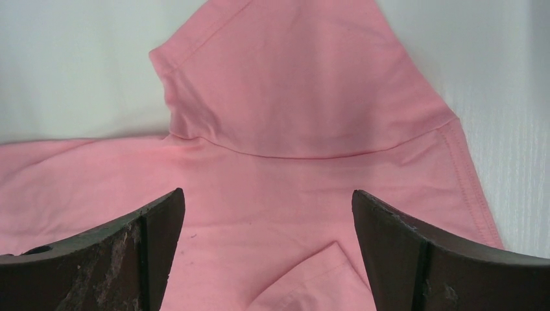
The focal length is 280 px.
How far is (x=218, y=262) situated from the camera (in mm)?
260

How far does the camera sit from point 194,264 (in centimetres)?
26.8

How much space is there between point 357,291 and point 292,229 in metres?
0.07

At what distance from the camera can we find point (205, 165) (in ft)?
0.81

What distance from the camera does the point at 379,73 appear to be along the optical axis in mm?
198

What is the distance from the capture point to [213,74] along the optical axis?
231 mm

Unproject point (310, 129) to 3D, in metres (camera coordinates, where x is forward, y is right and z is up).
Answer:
(0.217, 0.028, 0.021)

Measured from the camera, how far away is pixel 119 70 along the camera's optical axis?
0.26 metres

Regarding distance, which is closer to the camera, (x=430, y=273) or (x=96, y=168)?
(x=430, y=273)

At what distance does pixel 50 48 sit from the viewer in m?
0.27

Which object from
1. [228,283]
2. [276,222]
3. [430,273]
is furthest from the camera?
[228,283]

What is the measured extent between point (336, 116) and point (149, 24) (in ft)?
0.58

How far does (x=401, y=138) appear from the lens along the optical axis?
0.20 m

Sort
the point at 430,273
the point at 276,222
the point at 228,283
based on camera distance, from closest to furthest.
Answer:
the point at 430,273
the point at 276,222
the point at 228,283

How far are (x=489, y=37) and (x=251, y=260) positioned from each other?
0.796 ft

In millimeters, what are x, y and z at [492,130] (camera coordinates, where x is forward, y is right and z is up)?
(185, 145, 18)

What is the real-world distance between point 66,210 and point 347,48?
32.8 cm

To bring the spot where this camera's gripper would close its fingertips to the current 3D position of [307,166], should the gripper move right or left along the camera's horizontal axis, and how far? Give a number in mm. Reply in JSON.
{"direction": "right", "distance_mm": 30}

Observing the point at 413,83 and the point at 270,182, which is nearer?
the point at 413,83

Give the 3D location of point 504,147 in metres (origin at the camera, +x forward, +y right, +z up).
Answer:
(0.185, 0.153, 0.007)

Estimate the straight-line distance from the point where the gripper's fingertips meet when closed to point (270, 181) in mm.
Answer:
84

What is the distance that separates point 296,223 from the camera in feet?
0.77

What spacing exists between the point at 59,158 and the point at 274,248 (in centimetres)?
24.4

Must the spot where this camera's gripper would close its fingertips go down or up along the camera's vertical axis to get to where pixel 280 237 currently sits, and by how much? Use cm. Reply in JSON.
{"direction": "down", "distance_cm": 4.8}

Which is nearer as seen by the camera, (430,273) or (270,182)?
(430,273)

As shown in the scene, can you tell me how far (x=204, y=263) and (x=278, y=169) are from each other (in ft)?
0.39

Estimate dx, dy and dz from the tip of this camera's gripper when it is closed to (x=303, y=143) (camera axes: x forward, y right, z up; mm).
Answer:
(72, 26, 31)
